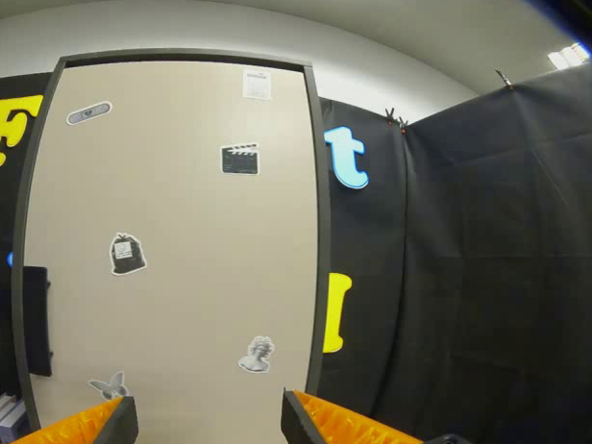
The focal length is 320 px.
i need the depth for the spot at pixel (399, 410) Roughly 89 centimetres.
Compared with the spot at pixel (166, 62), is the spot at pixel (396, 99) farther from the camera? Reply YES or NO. YES
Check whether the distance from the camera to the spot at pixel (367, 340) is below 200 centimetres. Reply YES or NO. YES
